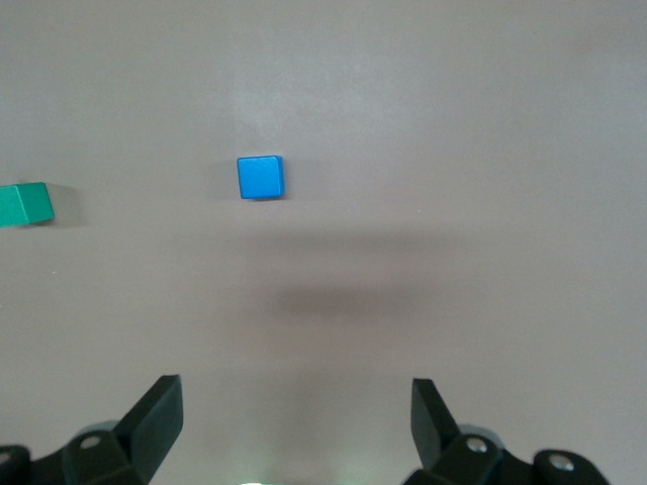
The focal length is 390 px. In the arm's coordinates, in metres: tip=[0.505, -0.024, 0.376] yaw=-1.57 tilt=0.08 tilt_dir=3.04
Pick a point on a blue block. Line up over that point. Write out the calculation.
Blue block: at (259, 172)
Spot straight below the gripper: (317, 234)
Gap right in the image ≈ -0.069 m
Gap up in the image ≈ 0.086 m
Image right, in the arm's axes = (cos(yaw), sin(yaw)) = (cos(-1.57), sin(-1.57)) = (0.001, -1.000)
Image up, in the arm's axes = (-sin(yaw), cos(yaw)) = (1.000, 0.001)
Move = gap right × image right + gap up × image up = -0.069 × (0.001, -1.000) + 0.086 × (1.000, 0.001) = (0.086, 0.069) m
New position = tip + move = (0.505, -0.024) + (0.086, 0.069) = (0.591, 0.045) m
Length of the move = √(0.086² + 0.069²) = 0.110 m
Lined up already (within 0.02 m)? 0.110 ≥ 0.02, so no
